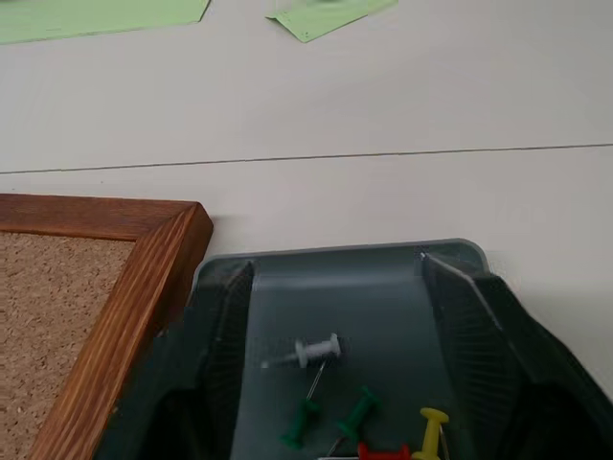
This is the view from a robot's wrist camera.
depth at pixel (397, 34)	220 mm
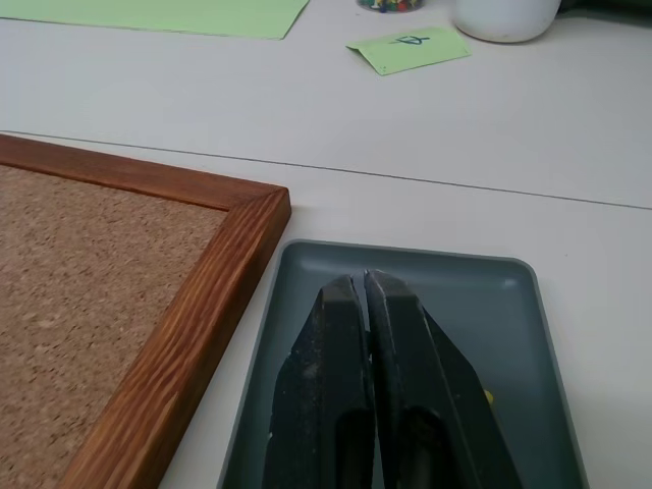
depth at the grey tray seen at (508, 306)	141 mm
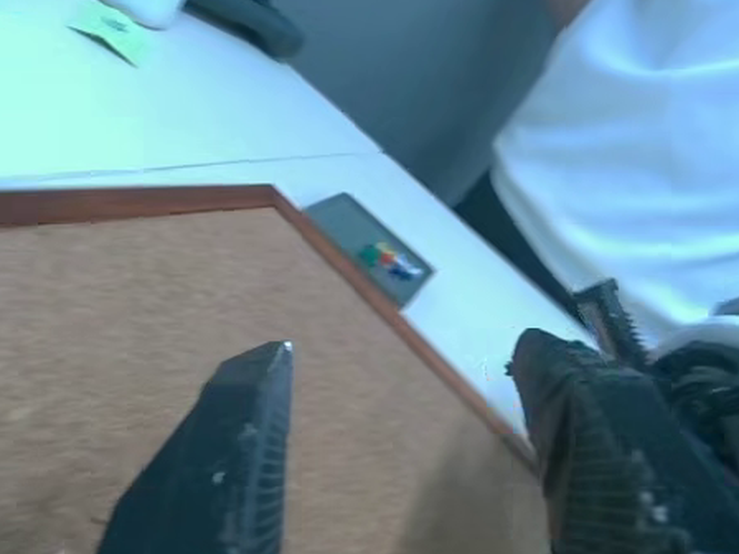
depth at pixel (465, 218)	799 mm
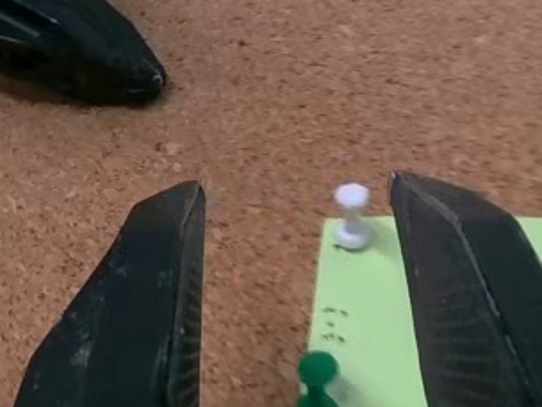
depth at the green pin seen at (316, 391)	121 mm
